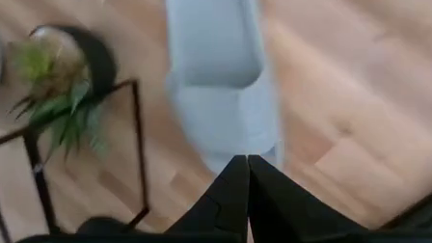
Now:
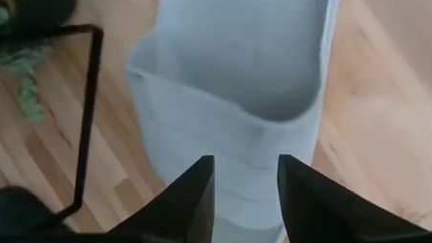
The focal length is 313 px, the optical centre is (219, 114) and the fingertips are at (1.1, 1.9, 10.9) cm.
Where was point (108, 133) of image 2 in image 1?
[157, 145]
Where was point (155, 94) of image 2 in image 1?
[189, 96]
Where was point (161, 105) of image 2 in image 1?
[194, 101]
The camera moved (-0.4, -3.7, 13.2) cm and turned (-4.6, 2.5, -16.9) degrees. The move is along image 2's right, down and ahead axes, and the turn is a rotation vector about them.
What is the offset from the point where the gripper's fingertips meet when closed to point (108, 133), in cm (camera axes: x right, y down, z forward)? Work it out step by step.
Same point in image 1: (157, 145)
Lens distortion: small
Without the rotation = (157, 145) rotated by (4.6, -2.5, 16.9) degrees = (140, 99)
Disparity in y = 99 − 133 = -34 px
Pixels from centre = 99 − 114 = -15 px
Depth = (focal length × move down − pixels from centre × move ahead) / disparity = (313 × (-3.7) − (-15) × 13.2) / (-34) = (-1158.1 − (-198)) / (-34) = -960.1 / (-34) = 28.2 cm
Right of the camera = (x − centre x) × depth / focal length = (108 − 219) × 28.2 / 313 = -10.0 cm
Down from the camera = (y − centre y) × depth / focal length = (133 − 114) × 28.2 / 313 = 1.7 cm
Offset = (right, down, depth) − fingertips = (-10.0, 1.7, 28.2) − (1.1, 1.9, 10.9) = (-11.1, -0.2, 17.3) cm
Between the fingers? no
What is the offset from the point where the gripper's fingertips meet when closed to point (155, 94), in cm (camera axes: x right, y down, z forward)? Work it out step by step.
Same point in image 1: (189, 96)
Lens distortion: small
Without the rotation = (189, 96) rotated by (4.6, -2.5, 16.9) degrees = (185, 61)
Disparity in y = 61 − 94 = -33 px
Pixels from centre = 61 − 114 = -53 px
Depth = (focal length × move down − pixels from centre × move ahead) / disparity = (313 × (-3.7) − (-53) × 13.2) / (-33) = (-1158.1 − (-699.6)) / (-33) = -458.5 / (-33) = 13.9 cm
Right of the camera = (x − centre x) × depth / focal length = (155 − 219) × 13.9 / 313 = -2.8 cm
Down from the camera = (y − centre y) × depth / focal length = (94 − 114) × 13.9 / 313 = -0.9 cm
Offset = (right, down, depth) − fingertips = (-2.8, -0.9, 13.9) − (1.1, 1.9, 10.9) = (-3.9, -2.8, 3.0) cm
Between the fingers? no
